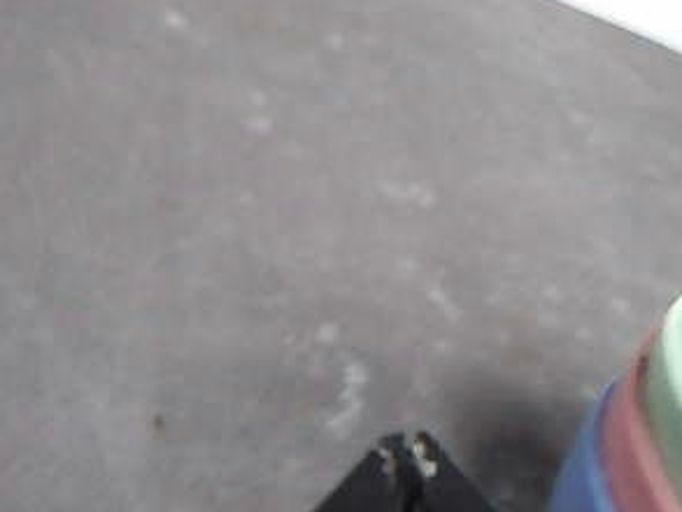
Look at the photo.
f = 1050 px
1. How far from the camera would you say the point at <268, 43> is?
[A] 26.6 cm
[B] 56.0 cm
[B]
2. Can you tell if the point at <566, 294> is closer to the camera than the point at <12, 434>?
[A] No
[B] Yes
[A]
3. For the log: distance between the point at <354, 22> and the point at <12, 434>?
[A] 39.0 cm
[B] 20.3 cm
[A]
4. How far away from the viewer does the point at <666, 368> sit?
[A] 12.6 cm
[B] 132.1 cm
[C] 60.3 cm
[D] 27.6 cm
[D]
